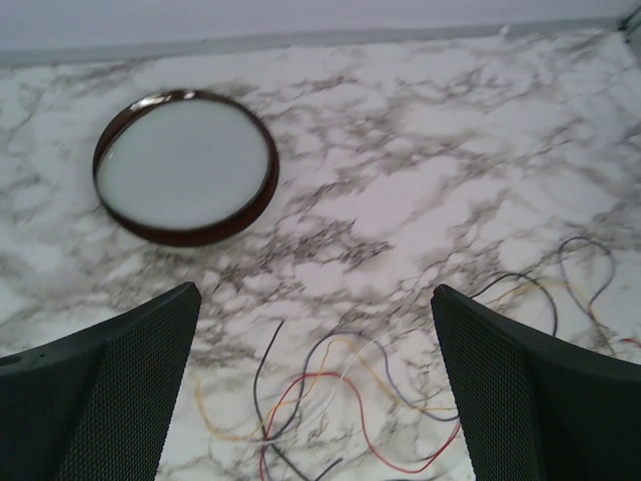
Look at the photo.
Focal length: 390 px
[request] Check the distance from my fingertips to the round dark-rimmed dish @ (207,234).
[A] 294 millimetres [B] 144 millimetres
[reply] A
